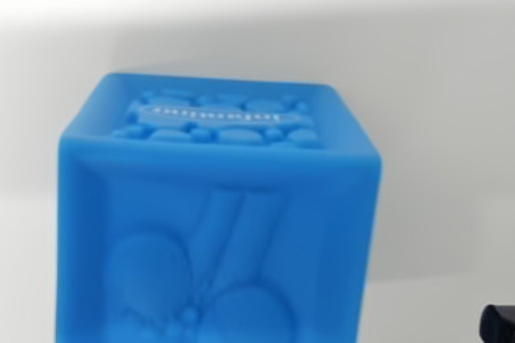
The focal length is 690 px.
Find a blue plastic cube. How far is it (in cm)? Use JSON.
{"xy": [216, 198], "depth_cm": 11.7}
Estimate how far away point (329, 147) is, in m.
0.120
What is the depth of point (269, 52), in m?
0.159
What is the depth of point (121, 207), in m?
0.116
